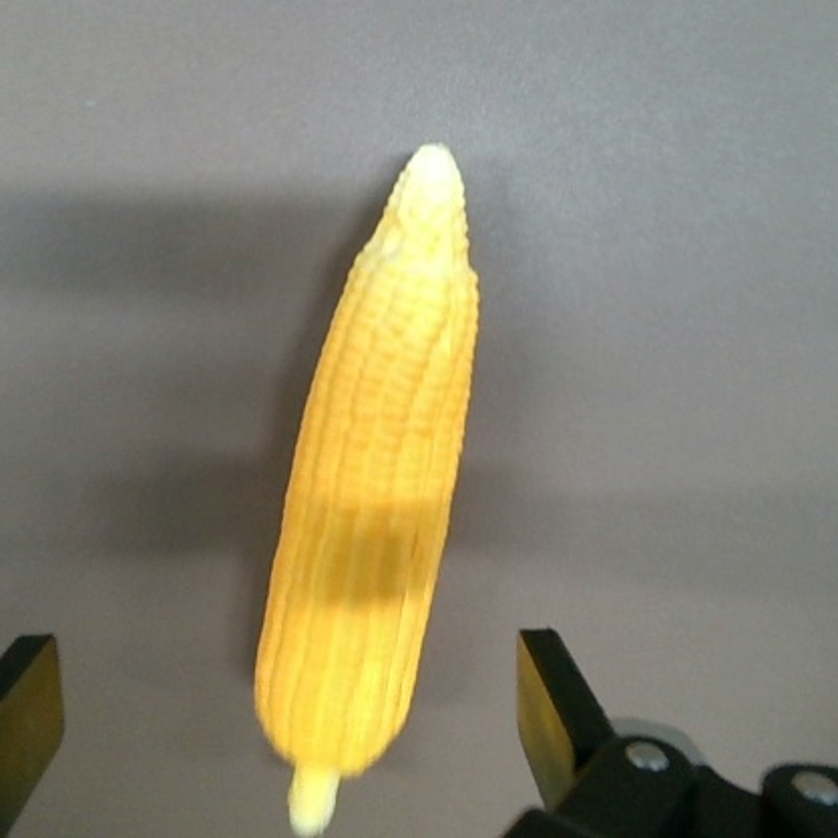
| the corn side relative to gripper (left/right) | Right |
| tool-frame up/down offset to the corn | 3.3cm up |
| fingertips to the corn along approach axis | 4.8cm |
